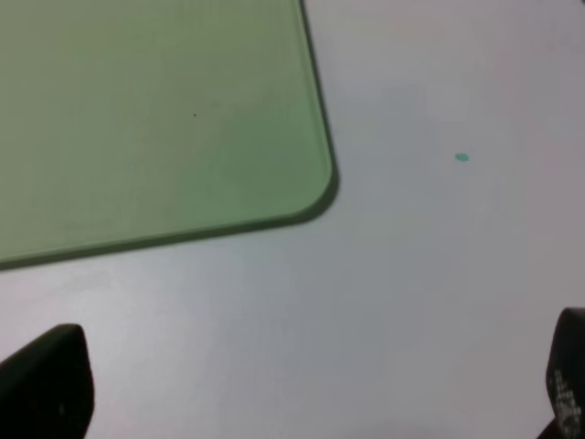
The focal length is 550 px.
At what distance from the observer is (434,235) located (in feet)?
1.167

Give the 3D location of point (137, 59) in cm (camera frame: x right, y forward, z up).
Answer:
(-10.9, 39.9, 11.1)

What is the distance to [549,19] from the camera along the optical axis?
40.1cm

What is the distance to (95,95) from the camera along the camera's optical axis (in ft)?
1.286

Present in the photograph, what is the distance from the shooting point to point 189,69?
395 millimetres

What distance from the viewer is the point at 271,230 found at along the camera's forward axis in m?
0.360

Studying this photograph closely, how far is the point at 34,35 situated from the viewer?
0.409m

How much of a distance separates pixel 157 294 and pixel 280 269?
0.078 meters

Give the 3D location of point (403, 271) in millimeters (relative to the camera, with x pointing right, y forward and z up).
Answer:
(71, 349, -35)

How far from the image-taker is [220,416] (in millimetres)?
326

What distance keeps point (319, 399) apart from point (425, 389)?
6.2cm

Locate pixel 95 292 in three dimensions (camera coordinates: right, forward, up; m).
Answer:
(-0.123, 0.352, -0.048)

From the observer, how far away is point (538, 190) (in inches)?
14.28

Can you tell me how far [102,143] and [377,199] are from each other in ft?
0.623

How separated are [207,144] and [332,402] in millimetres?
184

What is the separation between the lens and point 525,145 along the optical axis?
0.373 metres

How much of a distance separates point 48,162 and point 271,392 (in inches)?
8.37

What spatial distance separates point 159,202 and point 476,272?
20.7 centimetres
